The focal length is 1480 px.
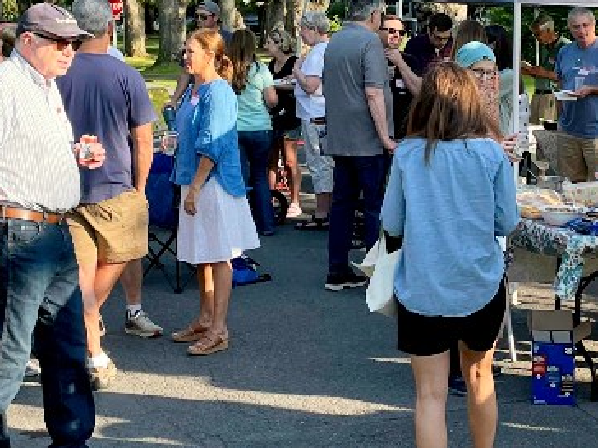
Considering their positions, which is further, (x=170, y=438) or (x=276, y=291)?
(x=276, y=291)

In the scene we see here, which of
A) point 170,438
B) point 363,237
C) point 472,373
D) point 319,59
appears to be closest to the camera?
point 472,373

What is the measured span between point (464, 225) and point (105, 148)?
8.79 feet

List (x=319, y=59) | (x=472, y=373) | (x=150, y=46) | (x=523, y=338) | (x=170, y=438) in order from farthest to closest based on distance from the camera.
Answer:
(x=150, y=46) → (x=319, y=59) → (x=523, y=338) → (x=170, y=438) → (x=472, y=373)

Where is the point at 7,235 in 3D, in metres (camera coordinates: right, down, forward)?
(-1.07, 0.04, 5.70)

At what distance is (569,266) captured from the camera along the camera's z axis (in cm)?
714

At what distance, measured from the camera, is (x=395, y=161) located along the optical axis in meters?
5.43

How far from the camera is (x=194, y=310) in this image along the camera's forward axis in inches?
378

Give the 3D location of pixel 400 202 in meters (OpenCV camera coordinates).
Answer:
(0.37, -0.08, 5.39)

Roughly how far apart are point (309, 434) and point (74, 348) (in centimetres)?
124

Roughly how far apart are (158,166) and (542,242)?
13.1 ft

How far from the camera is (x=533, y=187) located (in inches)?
332

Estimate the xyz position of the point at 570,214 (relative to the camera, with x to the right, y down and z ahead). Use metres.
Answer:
(1.39, -0.05, 7.51)

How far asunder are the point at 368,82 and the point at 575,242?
250cm

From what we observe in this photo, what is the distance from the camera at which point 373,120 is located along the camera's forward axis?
30.5 feet

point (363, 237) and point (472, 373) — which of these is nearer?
point (472, 373)

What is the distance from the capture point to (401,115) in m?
12.6

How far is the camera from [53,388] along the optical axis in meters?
6.01

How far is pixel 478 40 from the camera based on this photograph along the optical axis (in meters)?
12.3

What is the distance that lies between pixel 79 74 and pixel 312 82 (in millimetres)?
5245

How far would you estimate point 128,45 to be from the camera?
159 feet

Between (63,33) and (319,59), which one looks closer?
(63,33)

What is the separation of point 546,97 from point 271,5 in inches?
1227
